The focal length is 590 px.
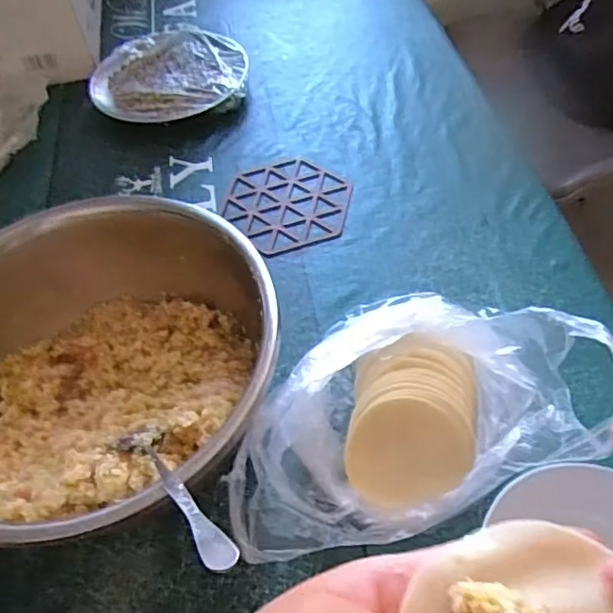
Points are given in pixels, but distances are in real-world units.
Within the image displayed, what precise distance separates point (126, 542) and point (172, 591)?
4.6 centimetres

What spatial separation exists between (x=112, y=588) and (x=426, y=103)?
0.579 metres

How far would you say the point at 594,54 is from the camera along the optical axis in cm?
109.3

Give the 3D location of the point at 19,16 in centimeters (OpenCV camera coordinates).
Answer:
(-34.7, -35.0, 71.7)

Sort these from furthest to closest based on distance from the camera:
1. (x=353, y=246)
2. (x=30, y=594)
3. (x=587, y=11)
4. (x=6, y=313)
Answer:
(x=587, y=11), (x=353, y=246), (x=6, y=313), (x=30, y=594)

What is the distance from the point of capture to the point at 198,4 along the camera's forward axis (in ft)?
2.902

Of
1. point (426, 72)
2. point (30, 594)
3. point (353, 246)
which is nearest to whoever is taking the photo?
point (30, 594)

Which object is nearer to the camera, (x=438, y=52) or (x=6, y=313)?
(x=6, y=313)

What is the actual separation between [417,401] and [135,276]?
267 millimetres

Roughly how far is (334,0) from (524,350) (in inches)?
25.68

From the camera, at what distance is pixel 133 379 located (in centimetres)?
46.6

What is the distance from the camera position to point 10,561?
14.83 inches

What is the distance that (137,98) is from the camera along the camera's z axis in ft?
2.319

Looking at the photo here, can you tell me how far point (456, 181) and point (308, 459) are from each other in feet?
1.131

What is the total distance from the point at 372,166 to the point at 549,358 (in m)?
0.312

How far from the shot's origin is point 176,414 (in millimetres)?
372

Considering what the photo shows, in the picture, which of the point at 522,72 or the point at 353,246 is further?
the point at 522,72

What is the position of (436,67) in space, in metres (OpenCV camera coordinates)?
(0.158, -0.291, 0.726)

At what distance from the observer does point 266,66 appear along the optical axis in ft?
2.488

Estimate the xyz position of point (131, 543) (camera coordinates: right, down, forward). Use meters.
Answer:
(-0.121, 0.163, 0.405)

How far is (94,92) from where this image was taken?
717 millimetres

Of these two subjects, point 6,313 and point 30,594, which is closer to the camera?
point 30,594

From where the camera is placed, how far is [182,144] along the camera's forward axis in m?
0.672
